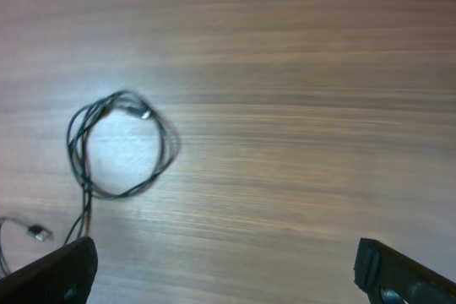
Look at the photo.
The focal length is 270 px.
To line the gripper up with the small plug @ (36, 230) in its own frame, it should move 27.4 cm to the left and 18.9 cm down.
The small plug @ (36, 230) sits 40.3 cm from the gripper's fingertips.
